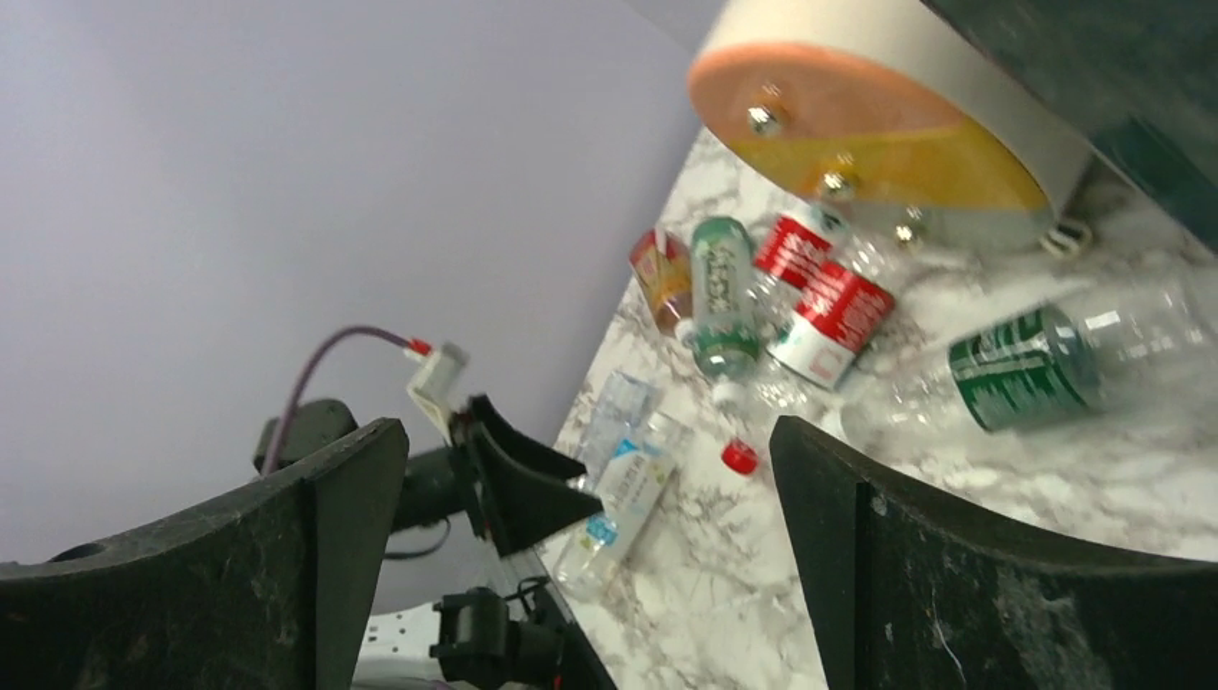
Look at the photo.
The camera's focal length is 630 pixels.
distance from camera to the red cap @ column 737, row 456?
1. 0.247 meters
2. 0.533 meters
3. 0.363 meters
2
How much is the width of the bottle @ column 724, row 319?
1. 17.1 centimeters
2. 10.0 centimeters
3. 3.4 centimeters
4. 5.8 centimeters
4
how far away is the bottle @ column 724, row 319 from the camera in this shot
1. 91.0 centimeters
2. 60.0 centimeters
2
